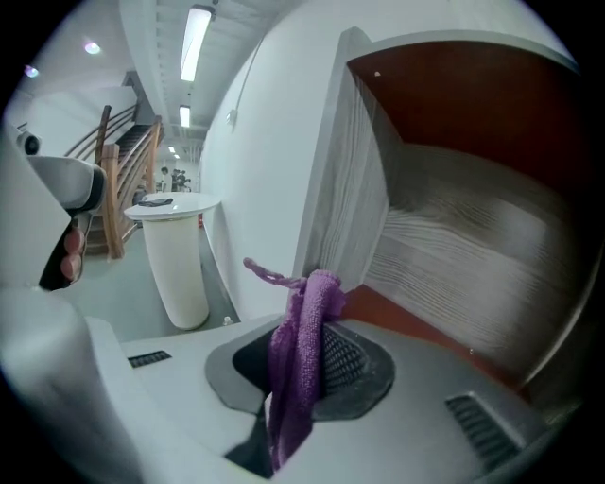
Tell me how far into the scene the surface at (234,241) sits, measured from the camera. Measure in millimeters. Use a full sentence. The surface at (234,241) has a depth from the camera of 717 mm.
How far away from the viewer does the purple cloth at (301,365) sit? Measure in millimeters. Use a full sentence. The purple cloth at (301,365) has a depth from the camera of 76 mm.
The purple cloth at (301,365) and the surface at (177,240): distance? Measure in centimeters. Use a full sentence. The actual distance between the purple cloth at (301,365) and the surface at (177,240) is close to 76 cm.
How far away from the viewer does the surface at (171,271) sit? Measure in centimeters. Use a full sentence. The z-distance from the camera to the surface at (171,271) is 54 cm.
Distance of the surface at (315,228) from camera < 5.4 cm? no
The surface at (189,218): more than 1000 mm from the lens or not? no
